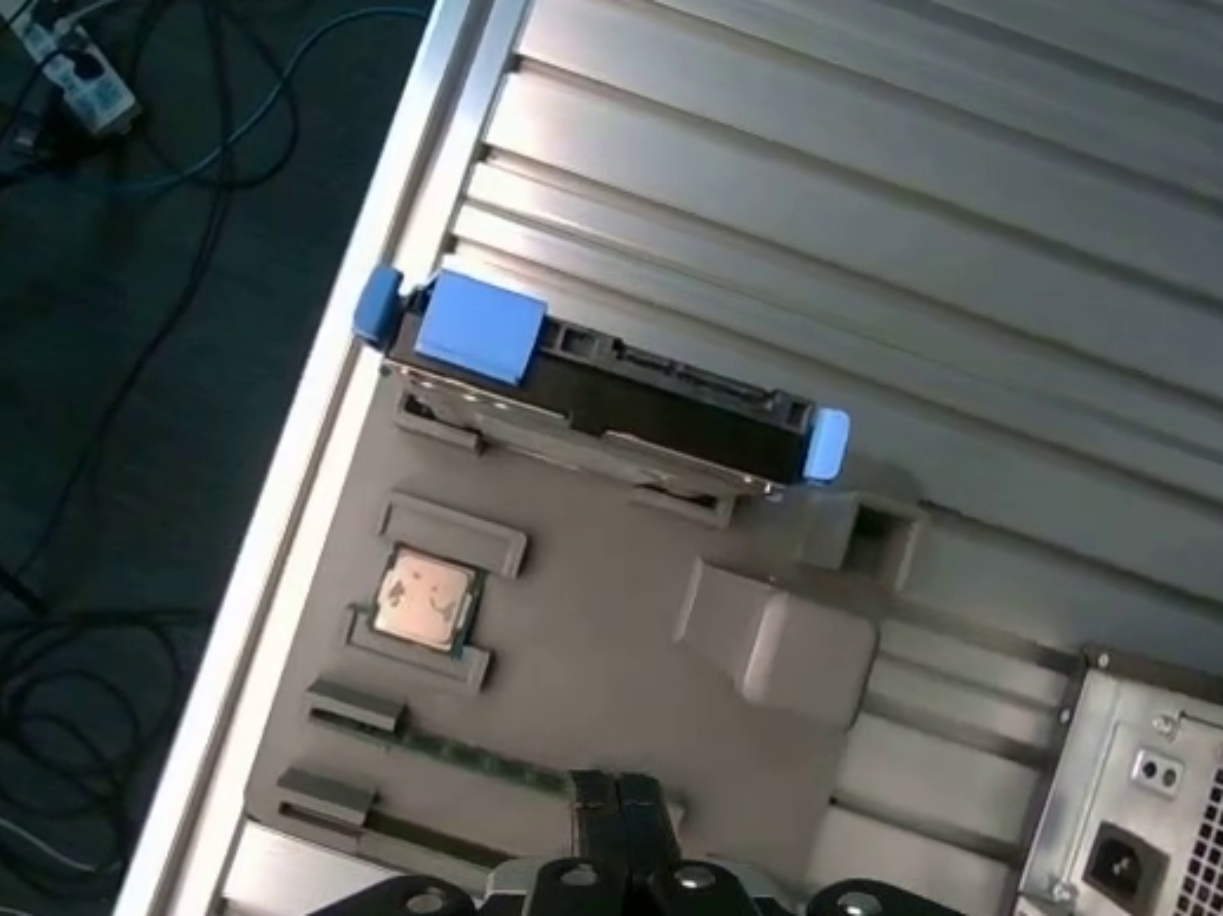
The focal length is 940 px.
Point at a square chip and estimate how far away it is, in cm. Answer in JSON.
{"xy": [428, 593], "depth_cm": 35.7}
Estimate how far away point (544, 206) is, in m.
0.38
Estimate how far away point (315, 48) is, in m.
1.23
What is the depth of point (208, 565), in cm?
119.8
